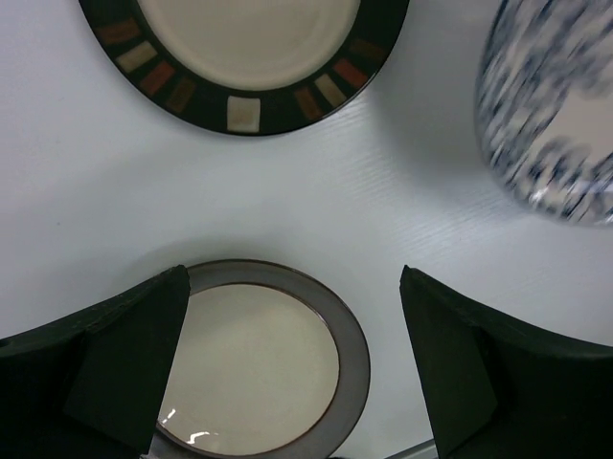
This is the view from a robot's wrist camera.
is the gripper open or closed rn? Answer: It's open, with a clear gap between the two fingers.
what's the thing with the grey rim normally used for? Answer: It looks like a plate, so it's normally used for serving food.
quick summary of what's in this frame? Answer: Two dark gripper fingers are over a white surface holding a grey-rimmed plate, a dark green plate with coloured blocks on its rim, and a blurry blue and white patterned item at the upper right.
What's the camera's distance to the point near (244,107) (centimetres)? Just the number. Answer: 27.2
